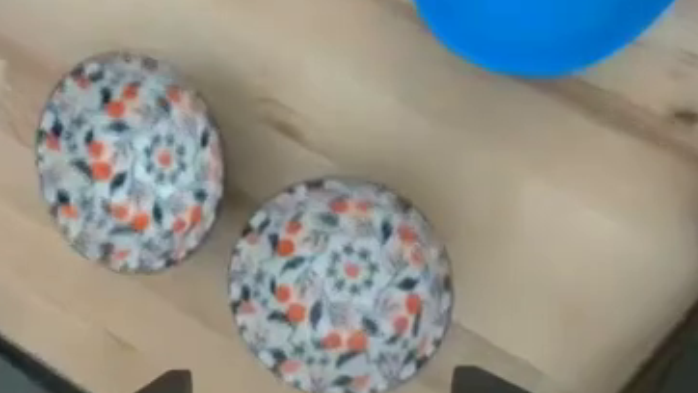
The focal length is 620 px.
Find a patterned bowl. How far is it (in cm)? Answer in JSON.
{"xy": [340, 261], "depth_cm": 31.1}
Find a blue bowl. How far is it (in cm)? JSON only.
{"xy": [533, 2], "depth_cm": 30.4}
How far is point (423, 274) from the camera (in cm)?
30.6
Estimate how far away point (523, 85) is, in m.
0.32
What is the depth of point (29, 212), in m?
0.44
